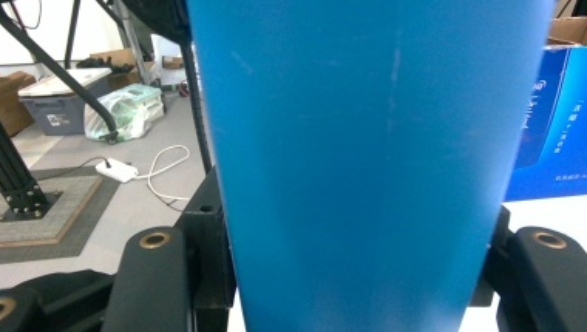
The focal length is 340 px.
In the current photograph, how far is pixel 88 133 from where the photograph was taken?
6.428 ft

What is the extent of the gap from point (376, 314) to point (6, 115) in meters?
2.805

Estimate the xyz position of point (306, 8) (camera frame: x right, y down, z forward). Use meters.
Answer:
(0.002, -0.018, 0.038)

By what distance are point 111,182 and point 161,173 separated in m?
0.212

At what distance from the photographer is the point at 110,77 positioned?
8.360ft

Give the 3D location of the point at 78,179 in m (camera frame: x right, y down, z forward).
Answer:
(-0.957, 0.062, 1.492)

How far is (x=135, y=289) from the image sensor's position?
0.057 metres

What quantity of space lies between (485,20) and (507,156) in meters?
0.023

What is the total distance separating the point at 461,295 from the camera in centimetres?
6.8

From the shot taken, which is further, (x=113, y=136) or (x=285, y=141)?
(x=113, y=136)

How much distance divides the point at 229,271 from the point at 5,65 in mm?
4030

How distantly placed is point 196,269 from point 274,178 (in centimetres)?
4.0

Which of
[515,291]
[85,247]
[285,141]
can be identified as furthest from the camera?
[85,247]

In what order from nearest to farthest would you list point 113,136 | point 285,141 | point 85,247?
point 285,141, point 85,247, point 113,136

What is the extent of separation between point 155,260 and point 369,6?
0.058 meters

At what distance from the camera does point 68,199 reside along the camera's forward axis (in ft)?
4.469

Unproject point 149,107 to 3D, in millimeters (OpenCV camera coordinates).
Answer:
(-933, -380, 2168)

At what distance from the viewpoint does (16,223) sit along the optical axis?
49.56 inches

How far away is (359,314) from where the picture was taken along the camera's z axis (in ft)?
0.211

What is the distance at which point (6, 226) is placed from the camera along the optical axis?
49.05 inches

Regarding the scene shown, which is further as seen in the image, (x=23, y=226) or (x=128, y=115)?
(x=128, y=115)

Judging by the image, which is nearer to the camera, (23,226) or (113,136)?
(23,226)

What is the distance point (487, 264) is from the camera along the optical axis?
0.078 m
